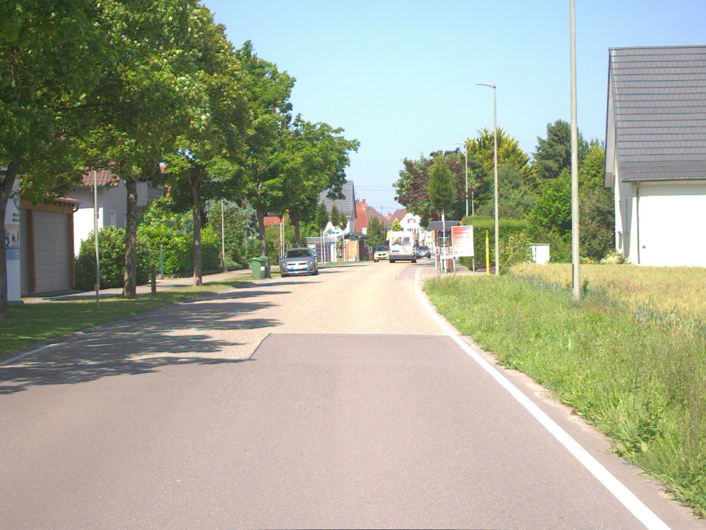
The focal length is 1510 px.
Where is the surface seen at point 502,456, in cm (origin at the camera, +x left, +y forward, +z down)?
(-105, 1066, 134)

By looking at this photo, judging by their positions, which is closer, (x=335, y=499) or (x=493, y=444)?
(x=335, y=499)

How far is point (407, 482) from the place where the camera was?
960 cm

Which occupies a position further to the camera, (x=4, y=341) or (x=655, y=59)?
(x=655, y=59)

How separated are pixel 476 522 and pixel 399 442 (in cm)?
315

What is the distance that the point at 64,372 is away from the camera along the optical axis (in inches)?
719

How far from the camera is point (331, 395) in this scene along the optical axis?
14.8 metres

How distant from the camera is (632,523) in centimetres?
815

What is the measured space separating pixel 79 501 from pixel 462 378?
26.7ft

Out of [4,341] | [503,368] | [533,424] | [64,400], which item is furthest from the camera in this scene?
[4,341]

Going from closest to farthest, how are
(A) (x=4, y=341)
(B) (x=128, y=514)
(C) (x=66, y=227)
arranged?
(B) (x=128, y=514)
(A) (x=4, y=341)
(C) (x=66, y=227)

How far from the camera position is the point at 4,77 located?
28.8 m

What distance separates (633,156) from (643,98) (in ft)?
9.98

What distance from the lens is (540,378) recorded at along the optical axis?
54.0ft

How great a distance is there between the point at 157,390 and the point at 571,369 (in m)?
4.30

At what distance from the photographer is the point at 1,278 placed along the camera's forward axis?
119ft

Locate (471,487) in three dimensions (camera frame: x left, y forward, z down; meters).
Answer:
(-0.73, 9.33, 1.37)

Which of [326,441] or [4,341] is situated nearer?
[326,441]

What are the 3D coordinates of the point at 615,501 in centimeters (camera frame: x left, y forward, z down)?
(-155, 894, 139)

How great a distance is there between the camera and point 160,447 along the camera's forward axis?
11.3 m

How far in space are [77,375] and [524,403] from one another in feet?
19.7

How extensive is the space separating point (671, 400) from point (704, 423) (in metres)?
2.26

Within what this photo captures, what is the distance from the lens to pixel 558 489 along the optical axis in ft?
30.5
